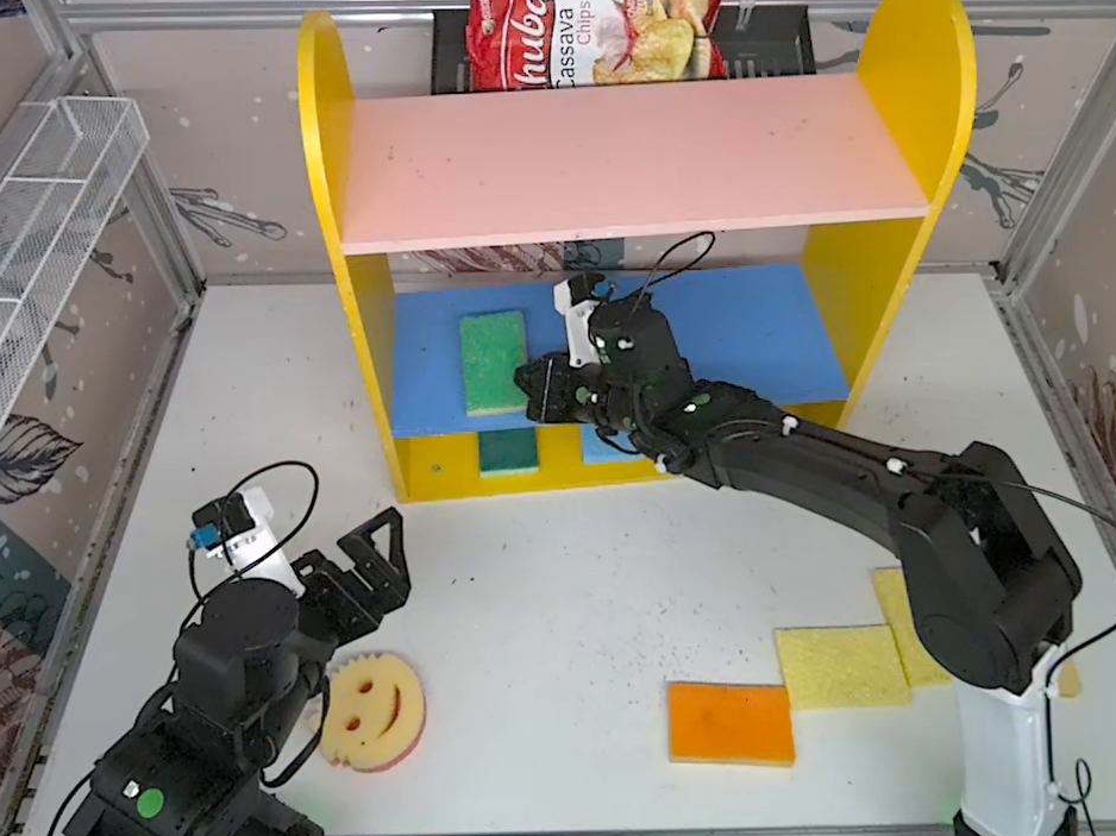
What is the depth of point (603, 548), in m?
0.966
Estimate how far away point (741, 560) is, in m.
0.946
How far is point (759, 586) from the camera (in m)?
0.939
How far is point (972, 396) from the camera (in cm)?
111.0
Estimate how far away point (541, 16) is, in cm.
87.9
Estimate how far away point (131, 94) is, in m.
1.046
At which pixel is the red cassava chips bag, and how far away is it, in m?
(533, 29), 0.883 m
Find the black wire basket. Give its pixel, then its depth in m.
(760, 38), 0.950 m
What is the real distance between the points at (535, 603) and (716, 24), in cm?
64.6
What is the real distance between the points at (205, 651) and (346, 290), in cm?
31.8
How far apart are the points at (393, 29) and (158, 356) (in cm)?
56.9
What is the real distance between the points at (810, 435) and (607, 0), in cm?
49.3
